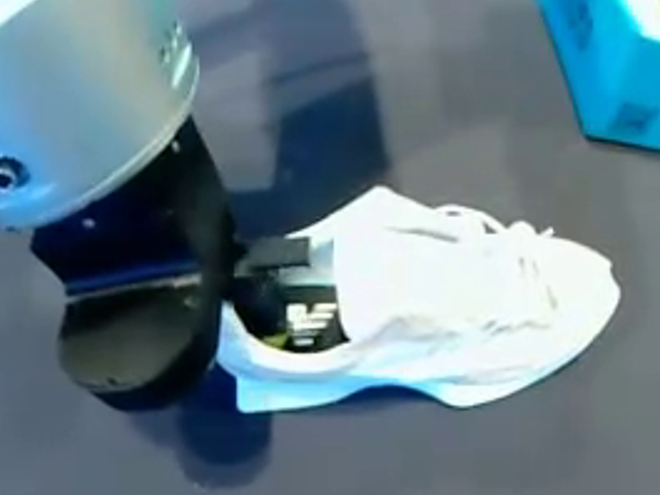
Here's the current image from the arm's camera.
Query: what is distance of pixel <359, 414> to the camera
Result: 0.349 m.
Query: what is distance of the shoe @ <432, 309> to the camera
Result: 0.278 m.
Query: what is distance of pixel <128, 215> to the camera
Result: 0.183 m.
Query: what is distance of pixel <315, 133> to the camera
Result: 0.486 m.
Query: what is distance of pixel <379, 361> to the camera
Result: 0.295 m.
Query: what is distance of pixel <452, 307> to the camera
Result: 0.283 m.
